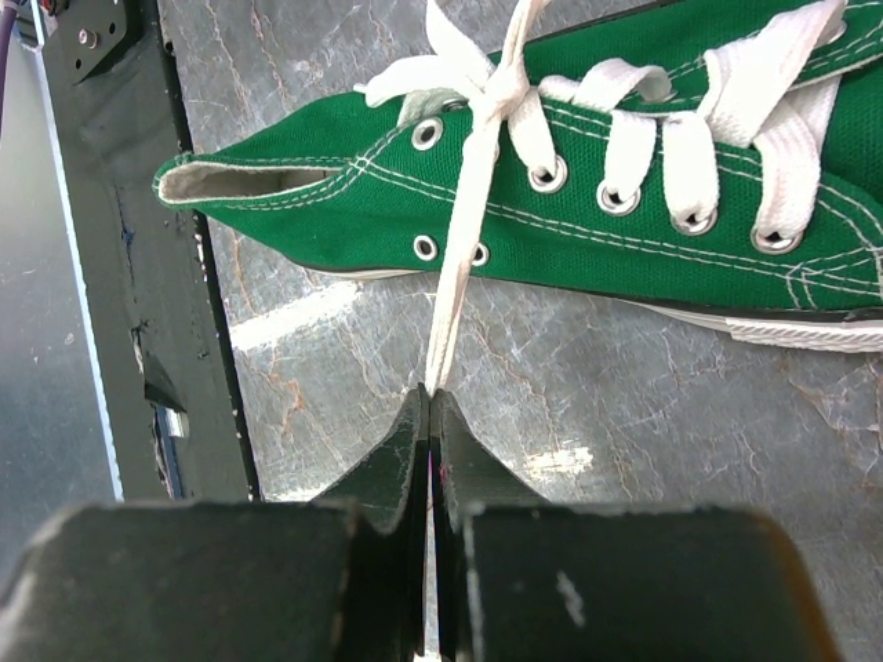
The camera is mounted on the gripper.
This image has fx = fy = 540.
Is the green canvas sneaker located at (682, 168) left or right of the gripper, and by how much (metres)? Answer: 0.054 m right
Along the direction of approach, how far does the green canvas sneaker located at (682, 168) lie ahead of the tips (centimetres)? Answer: 2.1 cm
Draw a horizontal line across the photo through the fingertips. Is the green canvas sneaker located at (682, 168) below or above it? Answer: above
